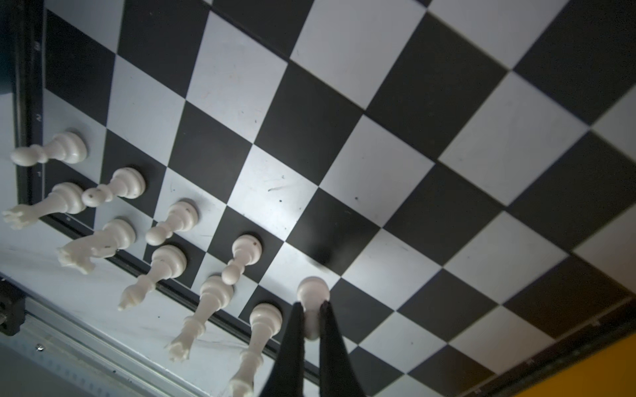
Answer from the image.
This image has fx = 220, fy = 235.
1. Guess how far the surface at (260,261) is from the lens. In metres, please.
It's about 0.13 metres away.
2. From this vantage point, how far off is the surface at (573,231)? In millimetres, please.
Roughly 93 millimetres.
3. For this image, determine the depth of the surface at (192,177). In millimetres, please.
Approximately 116 millimetres.
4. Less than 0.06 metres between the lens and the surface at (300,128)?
Nope
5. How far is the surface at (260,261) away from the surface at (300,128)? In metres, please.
About 0.07 metres.
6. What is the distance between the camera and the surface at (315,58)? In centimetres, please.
That's 9 centimetres.
